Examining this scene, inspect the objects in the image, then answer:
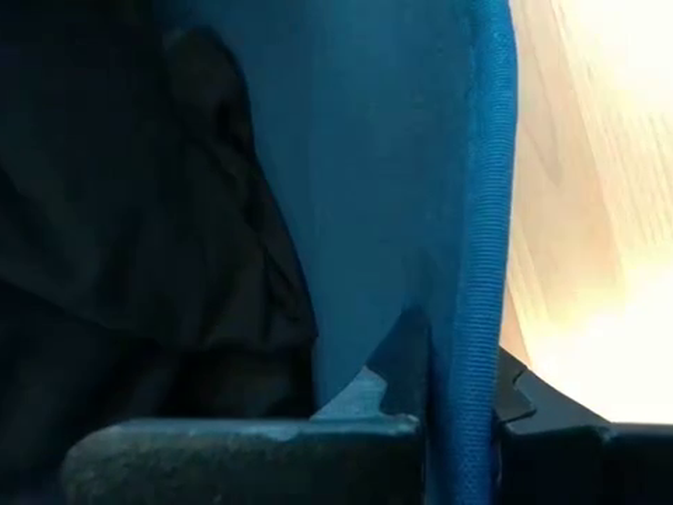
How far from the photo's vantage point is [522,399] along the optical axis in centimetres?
6.2

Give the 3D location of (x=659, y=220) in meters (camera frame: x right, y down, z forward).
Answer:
(0.113, -0.011, 0.147)

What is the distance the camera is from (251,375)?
182 mm

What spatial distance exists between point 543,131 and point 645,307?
7.6 centimetres

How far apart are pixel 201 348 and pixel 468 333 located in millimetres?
133

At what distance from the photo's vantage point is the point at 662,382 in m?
0.158

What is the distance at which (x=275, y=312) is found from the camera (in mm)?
184

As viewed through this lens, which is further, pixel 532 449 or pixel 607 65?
pixel 607 65

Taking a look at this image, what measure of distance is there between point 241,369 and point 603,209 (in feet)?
0.495

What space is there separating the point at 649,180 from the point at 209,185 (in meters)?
0.165

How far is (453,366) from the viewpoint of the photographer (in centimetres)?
6.8

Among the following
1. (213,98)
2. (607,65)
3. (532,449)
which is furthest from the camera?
(213,98)

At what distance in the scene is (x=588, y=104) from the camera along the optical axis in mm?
154

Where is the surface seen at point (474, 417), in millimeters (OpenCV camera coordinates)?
(20, 24, 65)

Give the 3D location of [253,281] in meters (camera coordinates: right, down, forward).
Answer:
(-0.032, 0.011, 0.182)

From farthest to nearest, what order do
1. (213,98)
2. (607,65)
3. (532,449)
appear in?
(213,98)
(607,65)
(532,449)

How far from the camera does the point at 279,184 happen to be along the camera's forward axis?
0.188 metres

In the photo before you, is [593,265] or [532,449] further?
[593,265]

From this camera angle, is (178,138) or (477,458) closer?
(477,458)

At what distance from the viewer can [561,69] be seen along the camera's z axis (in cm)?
15.7

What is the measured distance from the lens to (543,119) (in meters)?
0.164

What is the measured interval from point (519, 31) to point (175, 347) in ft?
0.569
